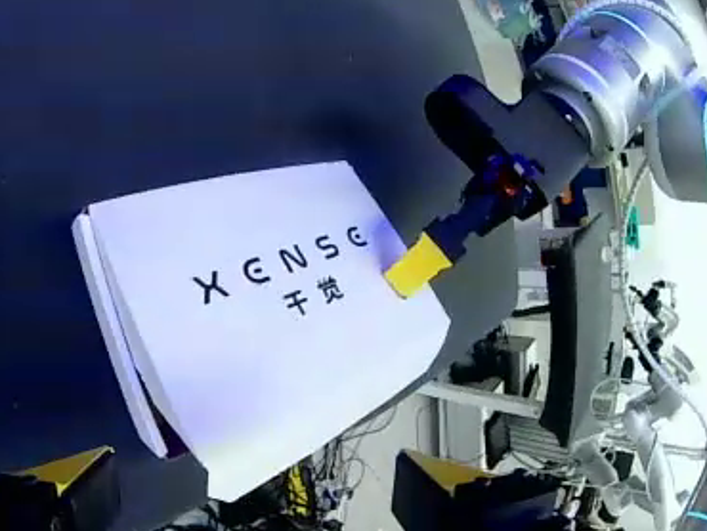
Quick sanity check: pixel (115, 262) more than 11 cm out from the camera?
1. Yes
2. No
1

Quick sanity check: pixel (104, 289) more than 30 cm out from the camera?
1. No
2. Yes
1

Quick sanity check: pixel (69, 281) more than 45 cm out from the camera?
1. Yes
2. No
2

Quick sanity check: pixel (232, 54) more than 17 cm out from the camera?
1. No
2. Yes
2

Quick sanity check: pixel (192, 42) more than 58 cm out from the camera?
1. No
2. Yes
1

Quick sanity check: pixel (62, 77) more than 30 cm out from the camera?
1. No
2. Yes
1

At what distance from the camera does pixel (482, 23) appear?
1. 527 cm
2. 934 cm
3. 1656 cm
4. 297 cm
4

